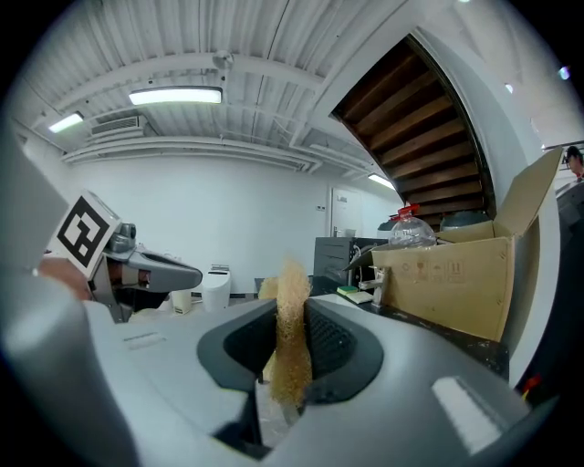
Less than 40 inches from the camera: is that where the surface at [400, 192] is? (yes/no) No.
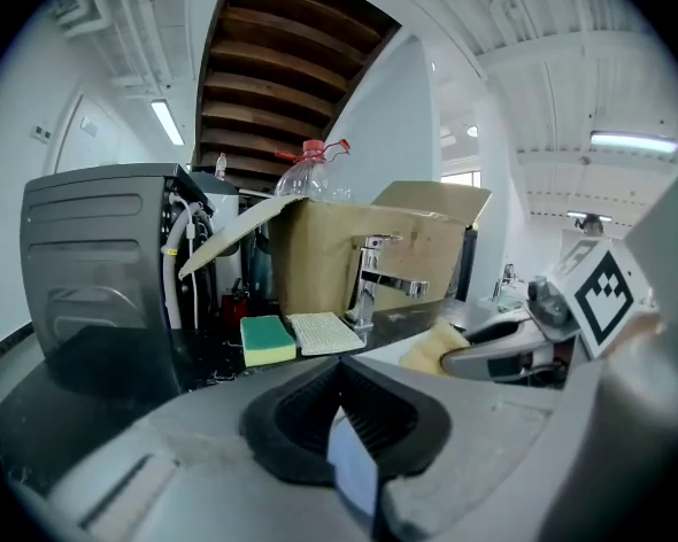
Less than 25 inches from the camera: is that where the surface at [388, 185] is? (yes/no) No.
